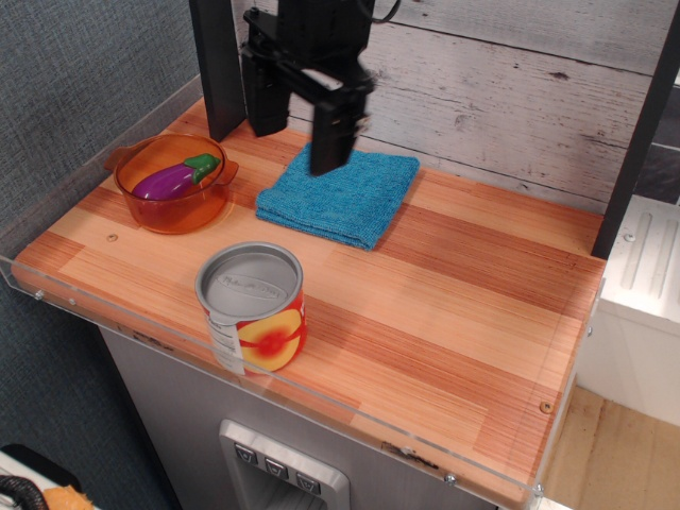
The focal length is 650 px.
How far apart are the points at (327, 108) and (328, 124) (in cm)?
0.9
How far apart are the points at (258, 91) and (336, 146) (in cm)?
6.0
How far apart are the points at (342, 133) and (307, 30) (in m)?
0.056
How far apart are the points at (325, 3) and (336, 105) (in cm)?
5.0
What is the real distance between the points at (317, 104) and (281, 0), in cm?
5.6
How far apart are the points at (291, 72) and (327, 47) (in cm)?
3.1
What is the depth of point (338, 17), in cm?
33.6
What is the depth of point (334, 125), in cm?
34.4
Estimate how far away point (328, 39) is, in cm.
34.1
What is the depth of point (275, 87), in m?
0.393
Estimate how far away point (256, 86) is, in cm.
38.1
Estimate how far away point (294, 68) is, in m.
0.370
